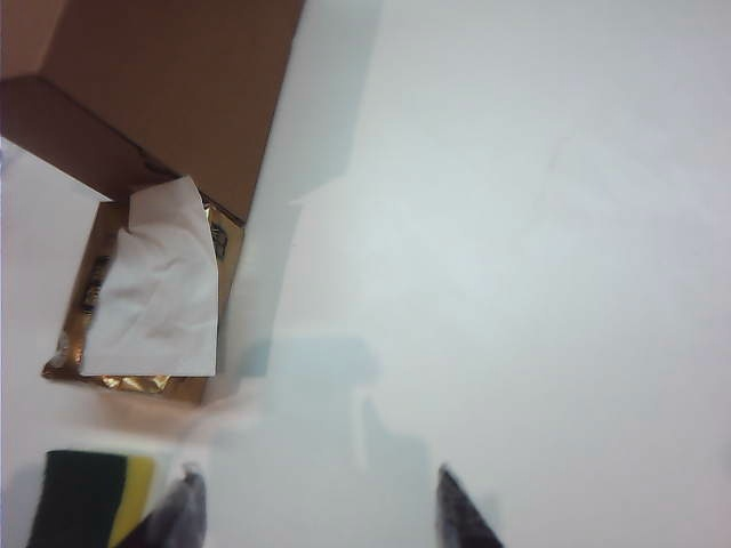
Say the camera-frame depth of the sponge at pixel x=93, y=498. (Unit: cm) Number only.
33.8
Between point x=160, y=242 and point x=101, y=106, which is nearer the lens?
point x=101, y=106
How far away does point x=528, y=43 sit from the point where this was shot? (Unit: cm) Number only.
37.2
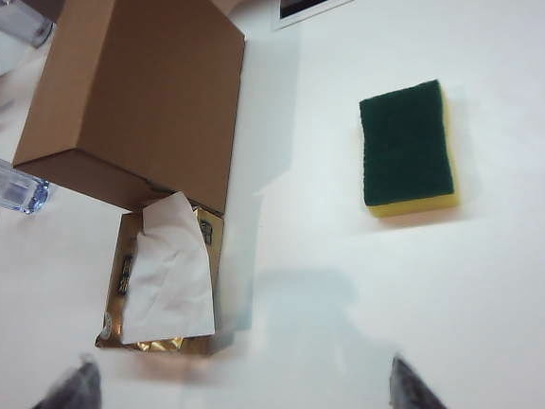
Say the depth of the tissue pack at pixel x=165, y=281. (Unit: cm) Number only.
39.6
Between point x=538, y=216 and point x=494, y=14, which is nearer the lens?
point x=538, y=216
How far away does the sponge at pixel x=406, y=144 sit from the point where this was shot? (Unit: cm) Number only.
34.9
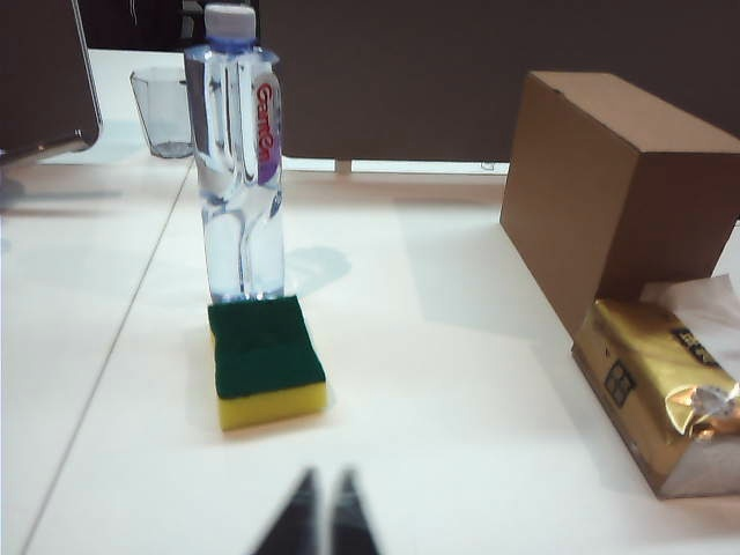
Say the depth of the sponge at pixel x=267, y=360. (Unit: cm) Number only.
36.1
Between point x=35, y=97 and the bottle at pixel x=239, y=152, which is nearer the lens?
bottle at pixel x=239, y=152
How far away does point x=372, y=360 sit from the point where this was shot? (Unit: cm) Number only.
41.1
